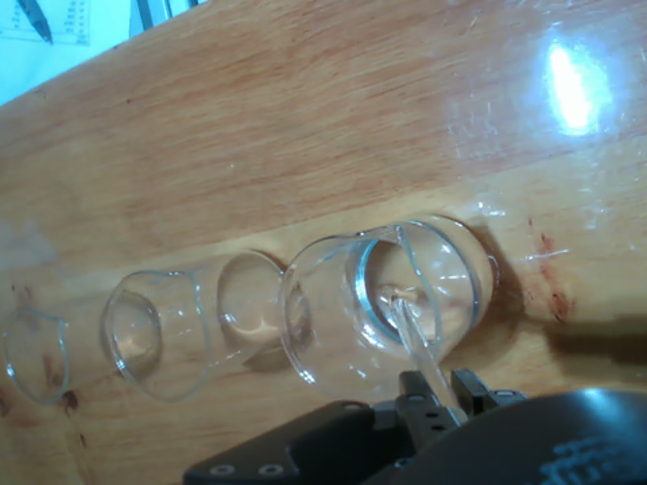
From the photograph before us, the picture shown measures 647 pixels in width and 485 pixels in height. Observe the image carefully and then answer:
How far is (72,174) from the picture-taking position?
0.524m

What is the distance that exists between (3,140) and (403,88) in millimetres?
388

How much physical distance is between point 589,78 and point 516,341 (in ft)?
0.499

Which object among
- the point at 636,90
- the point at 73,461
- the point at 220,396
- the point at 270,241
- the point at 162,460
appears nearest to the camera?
the point at 636,90

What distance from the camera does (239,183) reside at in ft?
1.447

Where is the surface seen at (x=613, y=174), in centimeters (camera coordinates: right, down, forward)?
(15.4, -3.6, 32.1)

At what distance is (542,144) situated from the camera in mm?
336

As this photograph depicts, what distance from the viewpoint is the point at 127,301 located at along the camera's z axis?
0.513m

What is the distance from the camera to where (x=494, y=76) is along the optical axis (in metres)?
0.344

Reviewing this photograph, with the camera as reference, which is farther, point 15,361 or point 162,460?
point 15,361

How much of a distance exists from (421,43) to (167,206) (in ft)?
0.759

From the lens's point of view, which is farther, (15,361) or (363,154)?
(15,361)

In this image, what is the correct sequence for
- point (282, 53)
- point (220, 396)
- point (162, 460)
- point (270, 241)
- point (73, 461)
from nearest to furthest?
point (282, 53) < point (270, 241) < point (220, 396) < point (162, 460) < point (73, 461)

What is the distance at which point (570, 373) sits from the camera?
13.64 inches

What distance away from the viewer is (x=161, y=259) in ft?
1.604

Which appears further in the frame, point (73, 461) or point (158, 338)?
point (73, 461)

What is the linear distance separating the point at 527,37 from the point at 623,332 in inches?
6.65

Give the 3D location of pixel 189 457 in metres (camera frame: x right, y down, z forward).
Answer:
(-0.111, 0.177, 0.506)

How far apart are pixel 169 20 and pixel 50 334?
1.007 feet

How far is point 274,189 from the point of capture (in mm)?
427

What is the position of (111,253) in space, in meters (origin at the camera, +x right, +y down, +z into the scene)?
(-0.178, 0.010, 0.515)

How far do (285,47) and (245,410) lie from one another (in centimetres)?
26.8

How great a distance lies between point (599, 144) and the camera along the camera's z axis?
322 mm
